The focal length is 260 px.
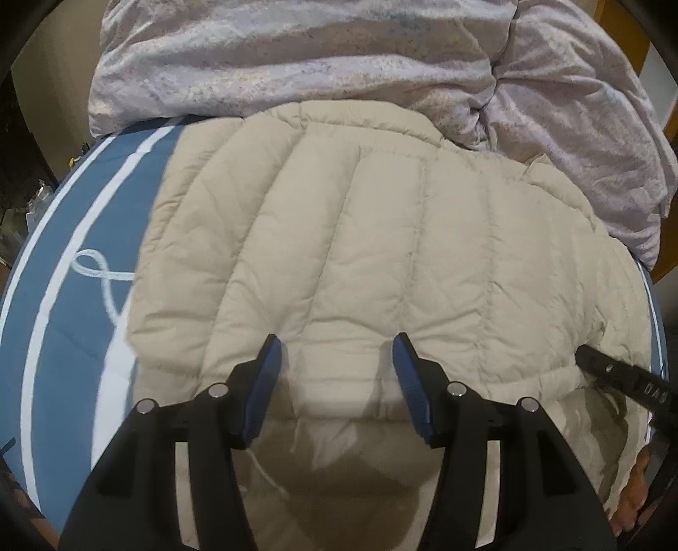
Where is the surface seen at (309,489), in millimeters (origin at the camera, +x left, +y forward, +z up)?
(13, 88, -96)

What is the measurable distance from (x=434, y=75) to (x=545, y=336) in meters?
0.274

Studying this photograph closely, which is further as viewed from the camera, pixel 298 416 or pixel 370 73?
pixel 370 73

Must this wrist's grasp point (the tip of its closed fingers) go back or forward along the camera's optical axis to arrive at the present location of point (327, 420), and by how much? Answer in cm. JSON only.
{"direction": "back", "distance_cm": 2.4}

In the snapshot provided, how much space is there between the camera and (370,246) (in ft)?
0.505

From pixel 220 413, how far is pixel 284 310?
0.071 m

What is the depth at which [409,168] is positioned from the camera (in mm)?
191

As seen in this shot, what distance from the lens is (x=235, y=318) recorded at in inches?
4.96

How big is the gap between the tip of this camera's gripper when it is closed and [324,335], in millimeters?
9

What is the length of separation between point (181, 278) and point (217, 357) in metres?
0.045

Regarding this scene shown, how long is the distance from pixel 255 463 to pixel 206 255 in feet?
0.358

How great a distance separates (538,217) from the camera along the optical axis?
0.195 meters

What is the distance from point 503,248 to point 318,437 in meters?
0.171

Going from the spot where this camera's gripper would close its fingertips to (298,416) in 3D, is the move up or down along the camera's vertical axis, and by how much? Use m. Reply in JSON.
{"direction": "down", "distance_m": 0.029}

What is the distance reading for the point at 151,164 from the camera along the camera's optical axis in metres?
0.212

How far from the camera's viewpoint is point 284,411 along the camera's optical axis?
0.106 m

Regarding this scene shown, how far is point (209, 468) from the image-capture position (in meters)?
0.045

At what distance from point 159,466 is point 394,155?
0.770ft

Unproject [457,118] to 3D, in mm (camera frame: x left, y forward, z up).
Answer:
(-140, 241, 185)

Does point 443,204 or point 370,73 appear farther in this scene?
point 370,73

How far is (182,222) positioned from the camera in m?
0.133

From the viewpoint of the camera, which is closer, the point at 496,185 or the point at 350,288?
the point at 350,288

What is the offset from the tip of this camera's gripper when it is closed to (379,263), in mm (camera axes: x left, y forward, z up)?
(-24, 19, 42)

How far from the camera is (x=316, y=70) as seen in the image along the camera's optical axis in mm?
220

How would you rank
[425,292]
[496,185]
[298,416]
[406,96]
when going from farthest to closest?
1. [406,96]
2. [496,185]
3. [425,292]
4. [298,416]

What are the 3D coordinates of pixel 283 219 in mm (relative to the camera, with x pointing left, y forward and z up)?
(34, 156, 35)

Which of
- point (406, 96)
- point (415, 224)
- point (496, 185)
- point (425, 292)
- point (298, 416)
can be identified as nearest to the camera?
point (298, 416)
